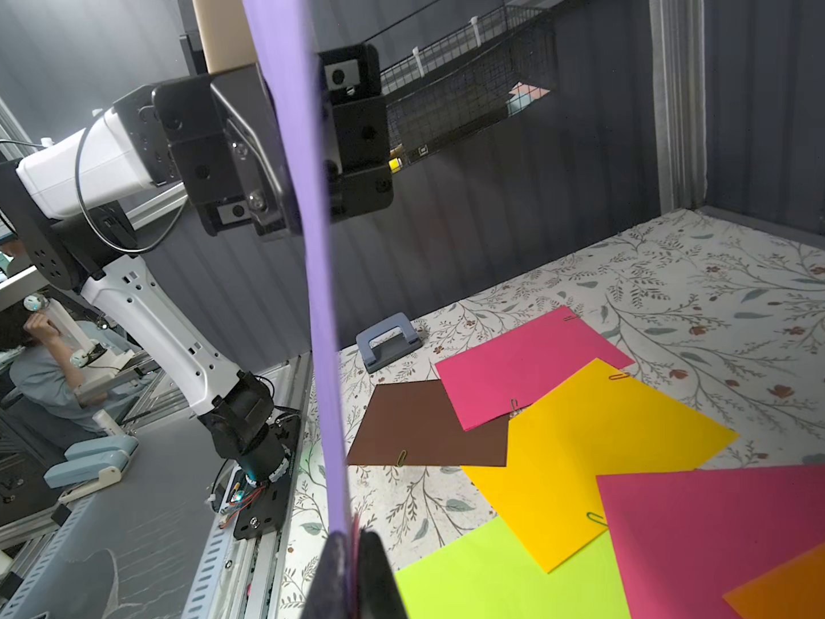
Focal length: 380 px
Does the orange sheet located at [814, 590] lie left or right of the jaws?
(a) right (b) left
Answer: (a)
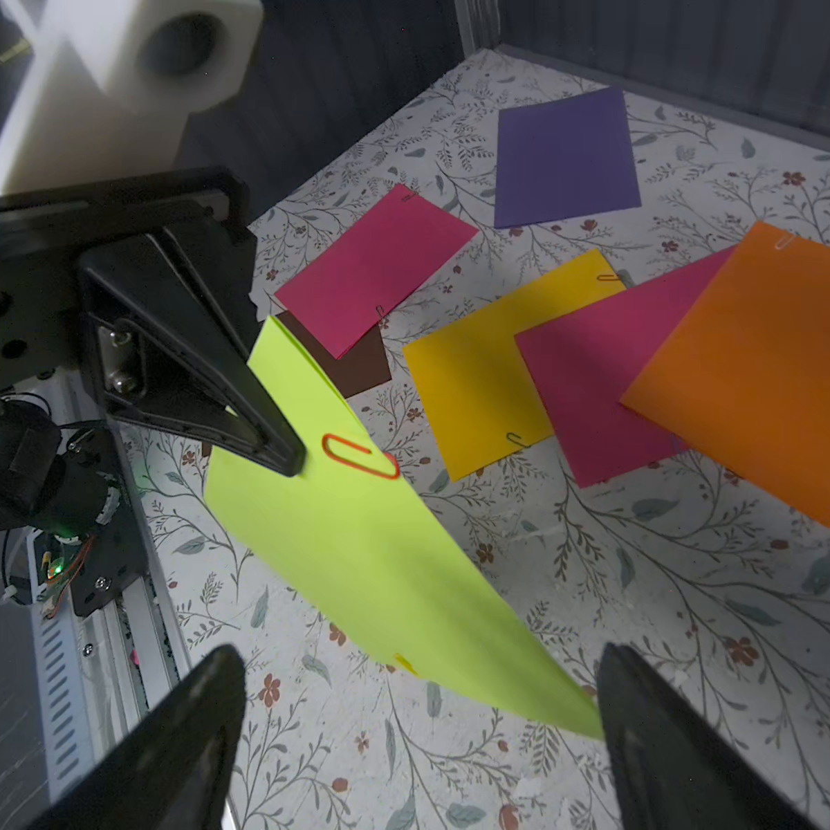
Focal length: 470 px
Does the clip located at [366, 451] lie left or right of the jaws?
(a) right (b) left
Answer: (b)
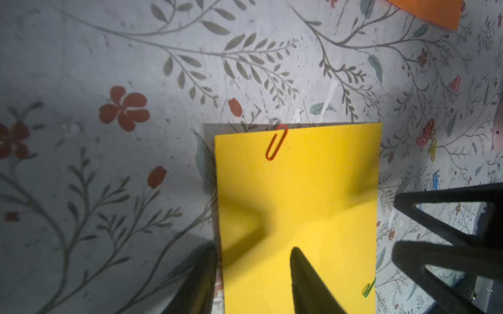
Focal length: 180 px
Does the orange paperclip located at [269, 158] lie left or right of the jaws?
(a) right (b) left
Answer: (a)
